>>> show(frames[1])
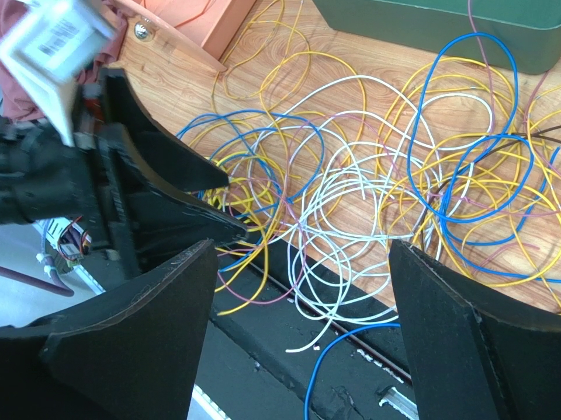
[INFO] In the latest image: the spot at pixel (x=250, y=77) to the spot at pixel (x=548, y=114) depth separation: 5.6 inches.
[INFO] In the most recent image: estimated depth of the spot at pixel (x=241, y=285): 13.8 inches.
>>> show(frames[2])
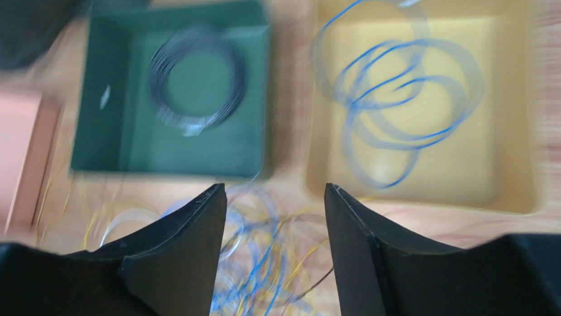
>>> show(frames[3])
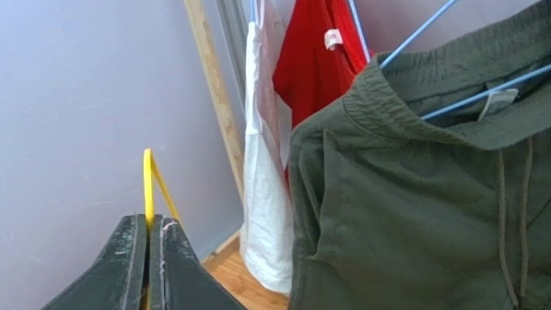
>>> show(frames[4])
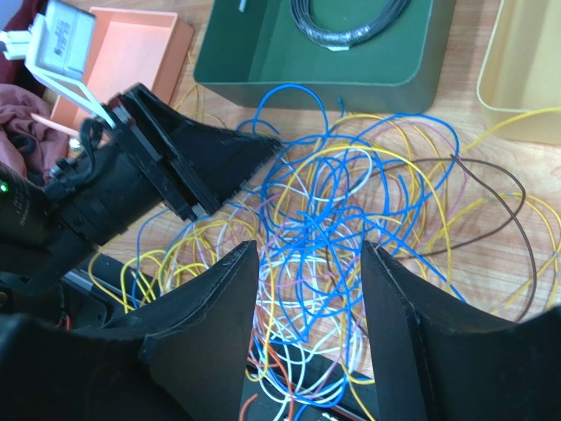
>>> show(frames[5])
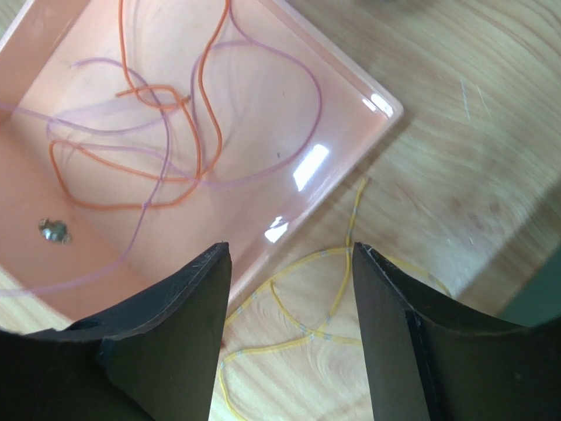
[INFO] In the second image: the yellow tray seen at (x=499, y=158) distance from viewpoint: 10.6 inches.
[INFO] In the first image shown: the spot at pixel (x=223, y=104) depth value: 16.1 inches.
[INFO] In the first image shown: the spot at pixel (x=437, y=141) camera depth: 11.5 inches.
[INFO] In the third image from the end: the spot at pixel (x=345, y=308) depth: 28.7 inches.
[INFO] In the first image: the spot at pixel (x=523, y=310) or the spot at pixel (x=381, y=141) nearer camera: The spot at pixel (x=523, y=310).
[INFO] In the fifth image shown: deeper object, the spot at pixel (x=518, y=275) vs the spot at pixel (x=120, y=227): The spot at pixel (x=120, y=227).
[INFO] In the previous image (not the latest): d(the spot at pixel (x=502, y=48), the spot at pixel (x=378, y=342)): 9.3 inches.
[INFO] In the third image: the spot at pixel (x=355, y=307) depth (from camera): 28.8 inches.
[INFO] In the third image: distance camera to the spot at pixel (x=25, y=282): 34.6 inches.
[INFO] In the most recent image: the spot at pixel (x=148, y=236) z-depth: 8.9 inches.
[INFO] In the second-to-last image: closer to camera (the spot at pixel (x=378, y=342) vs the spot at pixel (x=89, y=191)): The spot at pixel (x=378, y=342).
